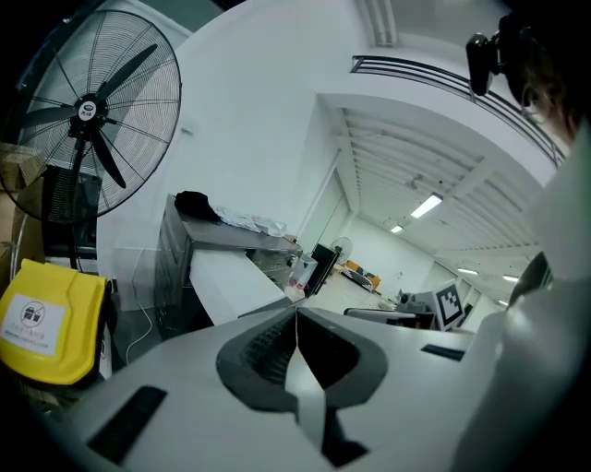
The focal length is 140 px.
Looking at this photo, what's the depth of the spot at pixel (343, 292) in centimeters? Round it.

344 cm

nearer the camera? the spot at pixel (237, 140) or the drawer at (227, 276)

the drawer at (227, 276)

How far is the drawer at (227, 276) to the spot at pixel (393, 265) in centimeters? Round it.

571 cm

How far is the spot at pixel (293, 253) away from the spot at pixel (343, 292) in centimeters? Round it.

333 cm

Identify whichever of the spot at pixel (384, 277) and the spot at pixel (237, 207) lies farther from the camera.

the spot at pixel (384, 277)

